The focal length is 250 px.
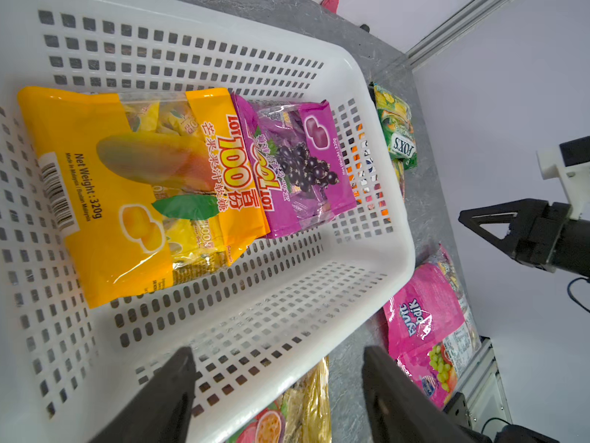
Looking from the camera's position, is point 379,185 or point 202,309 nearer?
point 202,309

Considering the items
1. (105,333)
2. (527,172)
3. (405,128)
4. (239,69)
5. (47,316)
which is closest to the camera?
(47,316)

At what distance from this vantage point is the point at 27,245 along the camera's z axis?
0.404 ft

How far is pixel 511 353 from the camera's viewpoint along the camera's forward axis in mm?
643

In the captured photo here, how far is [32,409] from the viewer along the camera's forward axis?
0.319 ft

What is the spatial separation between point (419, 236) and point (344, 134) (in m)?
0.337

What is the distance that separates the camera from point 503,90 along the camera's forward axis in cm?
59.3

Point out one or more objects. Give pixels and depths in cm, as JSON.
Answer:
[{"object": "purple grape bag", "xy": [302, 168], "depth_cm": 27.4}, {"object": "yellow bag", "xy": [132, 192], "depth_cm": 16.1}, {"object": "white basket", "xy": [402, 245], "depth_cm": 31.2}]

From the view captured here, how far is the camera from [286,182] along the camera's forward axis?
9.95 inches

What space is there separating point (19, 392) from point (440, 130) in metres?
0.816

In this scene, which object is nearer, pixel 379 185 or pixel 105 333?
pixel 105 333

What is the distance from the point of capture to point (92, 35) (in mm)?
152

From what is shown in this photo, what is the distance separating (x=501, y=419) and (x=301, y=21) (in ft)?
3.010

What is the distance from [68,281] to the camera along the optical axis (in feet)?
0.489

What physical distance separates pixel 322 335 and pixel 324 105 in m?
0.234

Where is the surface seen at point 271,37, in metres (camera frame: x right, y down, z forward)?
(-0.022, -0.159, 0.226)

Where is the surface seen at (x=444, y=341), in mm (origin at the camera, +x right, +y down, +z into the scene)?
(258, 195, 458)

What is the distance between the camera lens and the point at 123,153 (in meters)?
0.163
